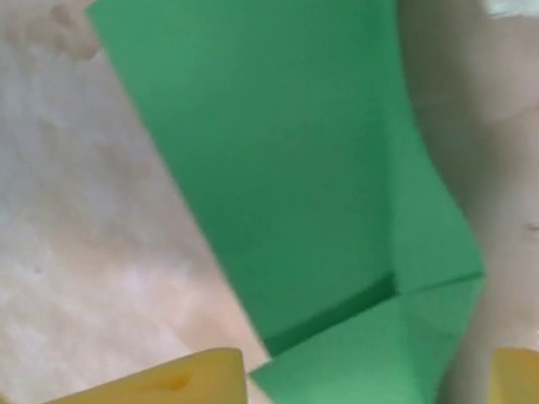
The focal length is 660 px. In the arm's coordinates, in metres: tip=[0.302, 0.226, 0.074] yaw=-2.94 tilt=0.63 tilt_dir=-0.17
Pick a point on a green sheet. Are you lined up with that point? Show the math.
Green sheet: at (254, 49)
Where the gripper would land if lowered straight down: (528, 233)
Offset right in the picture ≈ -0.065 m
Offset up in the picture ≈ 0.039 m
Picture right, in the arm's axes = (cos(yaw), sin(yaw)) = (cos(-2.94), sin(-2.94)) = (-0.980, -0.200)
Picture up, in the arm's axes = (-sin(yaw), cos(yaw)) = (0.200, -0.980)
Move = offset right * picture right + offset up * picture up = -0.065 * (-0.980, -0.200) + 0.039 * (0.200, -0.980) = (0.072, -0.025) m
Target = tip + move = (0.302, 0.226) + (0.072, -0.025) = (0.374, 0.201) m
Length of the move = sqrt(0.072^2 + (-0.025)^2) = 0.076 m
Lined up (within 0.02 m)? 0.076 >= 0.02, so no
